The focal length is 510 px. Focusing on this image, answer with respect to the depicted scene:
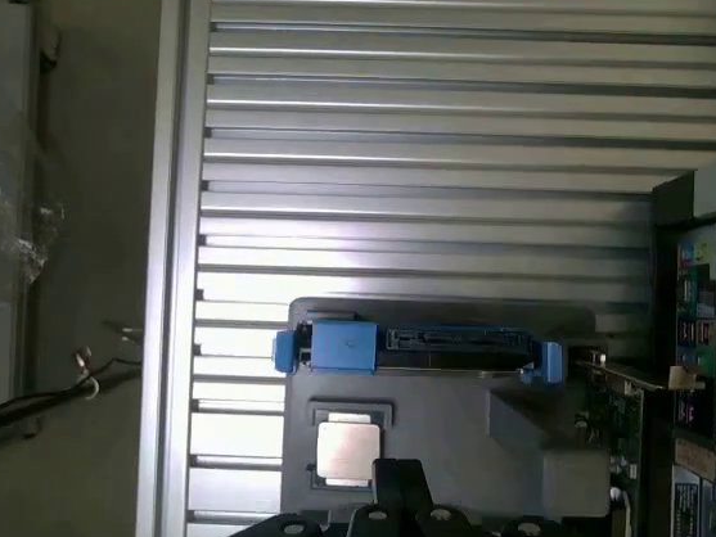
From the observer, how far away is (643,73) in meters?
0.366

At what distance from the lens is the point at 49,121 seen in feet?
4.073

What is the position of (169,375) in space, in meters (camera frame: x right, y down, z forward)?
(-0.138, 0.078, 0.366)

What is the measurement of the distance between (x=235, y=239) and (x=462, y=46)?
217mm

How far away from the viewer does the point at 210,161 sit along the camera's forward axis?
1.226 feet

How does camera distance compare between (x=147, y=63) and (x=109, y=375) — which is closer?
(x=109, y=375)

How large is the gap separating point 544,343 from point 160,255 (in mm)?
278

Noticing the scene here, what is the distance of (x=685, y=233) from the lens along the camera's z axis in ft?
1.081

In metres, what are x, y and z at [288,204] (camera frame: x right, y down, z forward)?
(-0.050, -0.046, 0.367)

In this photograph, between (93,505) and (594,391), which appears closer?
(594,391)

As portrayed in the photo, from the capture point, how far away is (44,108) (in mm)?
1245

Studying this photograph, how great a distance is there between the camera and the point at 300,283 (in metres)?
0.363

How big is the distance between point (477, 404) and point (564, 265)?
116mm

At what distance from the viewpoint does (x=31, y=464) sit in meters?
1.175

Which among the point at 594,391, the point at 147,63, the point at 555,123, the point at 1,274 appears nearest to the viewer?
the point at 594,391

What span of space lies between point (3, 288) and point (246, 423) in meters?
0.983

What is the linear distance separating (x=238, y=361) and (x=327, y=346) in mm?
179

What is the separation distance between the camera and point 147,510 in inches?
13.90

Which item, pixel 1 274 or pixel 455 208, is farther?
pixel 1 274

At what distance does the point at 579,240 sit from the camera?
1.180 feet

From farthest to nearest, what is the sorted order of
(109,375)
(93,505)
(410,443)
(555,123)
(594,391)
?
(93,505) > (109,375) > (555,123) > (410,443) > (594,391)

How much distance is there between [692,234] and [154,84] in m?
1.235

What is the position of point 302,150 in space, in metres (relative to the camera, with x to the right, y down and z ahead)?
(-0.040, -0.085, 0.370)
